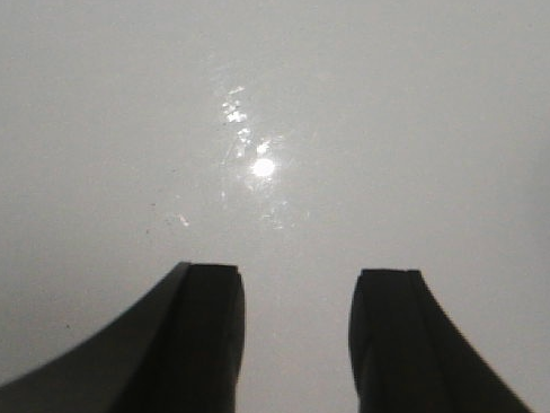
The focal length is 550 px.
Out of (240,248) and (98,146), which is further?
(98,146)

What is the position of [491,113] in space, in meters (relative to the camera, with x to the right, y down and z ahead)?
(0.161, -0.069, 0.402)

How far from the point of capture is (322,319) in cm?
34.8

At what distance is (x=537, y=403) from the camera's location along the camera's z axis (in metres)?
0.317

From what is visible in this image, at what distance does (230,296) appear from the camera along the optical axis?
10.4 centimetres

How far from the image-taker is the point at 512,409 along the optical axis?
7.5cm

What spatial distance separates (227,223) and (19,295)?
14.0cm

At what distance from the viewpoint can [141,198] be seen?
15.57 inches

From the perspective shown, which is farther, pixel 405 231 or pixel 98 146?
pixel 98 146

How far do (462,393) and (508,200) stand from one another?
1.058 feet

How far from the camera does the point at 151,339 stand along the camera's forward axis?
87 millimetres

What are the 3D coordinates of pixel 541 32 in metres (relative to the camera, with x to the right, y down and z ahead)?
(0.214, -0.140, 0.431)

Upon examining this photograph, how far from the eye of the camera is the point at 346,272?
35.9 cm

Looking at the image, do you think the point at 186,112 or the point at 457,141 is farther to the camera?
the point at 186,112

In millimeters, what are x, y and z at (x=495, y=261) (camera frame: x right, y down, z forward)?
(142, 35, 354)

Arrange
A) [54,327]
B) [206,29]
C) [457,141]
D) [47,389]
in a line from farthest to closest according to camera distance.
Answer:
[206,29]
[457,141]
[54,327]
[47,389]

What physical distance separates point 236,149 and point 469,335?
202 mm

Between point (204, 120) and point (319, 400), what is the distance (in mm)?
215

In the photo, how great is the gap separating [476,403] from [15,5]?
0.524 m

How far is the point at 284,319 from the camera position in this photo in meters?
0.350

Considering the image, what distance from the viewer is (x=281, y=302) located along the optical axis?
0.355 metres

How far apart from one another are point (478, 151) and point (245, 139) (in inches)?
6.67

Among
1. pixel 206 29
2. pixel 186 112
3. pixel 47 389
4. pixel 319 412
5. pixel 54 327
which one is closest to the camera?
pixel 47 389
